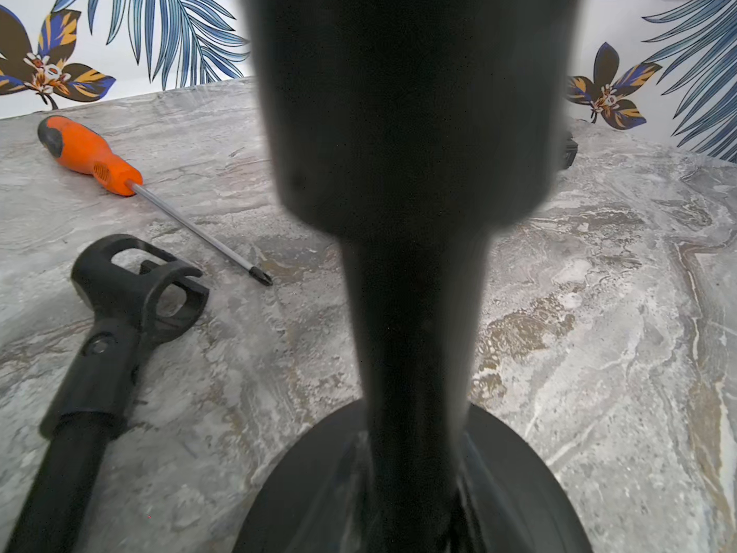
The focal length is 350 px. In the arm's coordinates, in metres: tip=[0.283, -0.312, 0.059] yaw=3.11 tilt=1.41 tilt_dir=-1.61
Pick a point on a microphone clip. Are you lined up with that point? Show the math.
Microphone clip: pixel (140, 284)
Where the gripper would land if lowered vertically: (397, 527)
Offset right in the image: about -0.117 m
Offset up in the image: about 0.068 m
Image right, in the arm's axes = (cos(yaw), sin(yaw)) = (cos(3.11), sin(3.11)) = (-1.000, 0.032)
Image up, in the arm's axes = (-sin(yaw), cos(yaw)) = (-0.032, -1.000)
Move = offset right * image right + offset up * image up = -0.117 * (-1.000, 0.032) + 0.068 * (-0.032, -1.000) = (0.115, -0.072) m
New position = tip + move = (0.283, -0.312) + (0.115, -0.072) = (0.398, -0.384) m
Length of the move = sqrt(0.115^2 + (-0.072)^2) = 0.136 m
Lined up (within 0.02 m)? 0.136 >= 0.02, so no
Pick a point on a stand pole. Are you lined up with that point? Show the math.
Stand pole: pixel (63, 461)
Where the gripper would land if lowered vertically: (397, 527)
Offset right in the image: about -0.111 m
Offset up in the image: about 0.007 m
Image right, in the arm's axes = (cos(yaw), sin(yaw)) = (cos(3.11), sin(3.11)) = (-1.000, 0.032)
Image up, in the arm's axes = (-sin(yaw), cos(yaw)) = (-0.032, -1.000)
Move = offset right * image right + offset up * image up = -0.111 * (-1.000, 0.032) + 0.007 * (-0.032, -1.000) = (0.111, -0.011) m
New position = tip + move = (0.283, -0.312) + (0.111, -0.011) = (0.394, -0.323) m
Length of the move = sqrt(0.111^2 + (-0.011)^2) = 0.112 m
Lined up (within 0.02 m)? 0.112 >= 0.02, so no
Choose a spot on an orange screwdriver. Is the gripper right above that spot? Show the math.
Orange screwdriver: pixel (91, 156)
Where the gripper would land if lowered vertically: (397, 527)
Offset right in the image: about -0.234 m
Offset up in the image: about 0.199 m
Image right, in the arm's axes = (cos(yaw), sin(yaw)) = (cos(3.11), sin(3.11)) = (-1.000, 0.032)
Image up, in the arm's axes = (-sin(yaw), cos(yaw)) = (-0.032, -1.000)
Move = offset right * image right + offset up * image up = -0.234 * (-1.000, 0.032) + 0.199 * (-0.032, -1.000) = (0.228, -0.206) m
New position = tip + move = (0.283, -0.312) + (0.228, -0.206) = (0.511, -0.518) m
Length of the move = sqrt(0.228^2 + (-0.206)^2) = 0.307 m
Lined up (within 0.02 m)? 0.307 >= 0.02, so no
